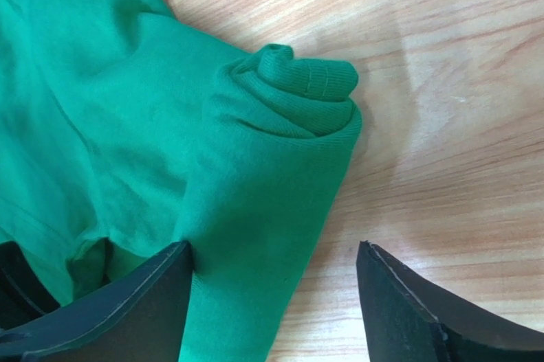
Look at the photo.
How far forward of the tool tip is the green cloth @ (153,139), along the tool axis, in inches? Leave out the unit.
2.8

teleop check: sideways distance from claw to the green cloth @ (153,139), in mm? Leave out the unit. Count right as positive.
-56

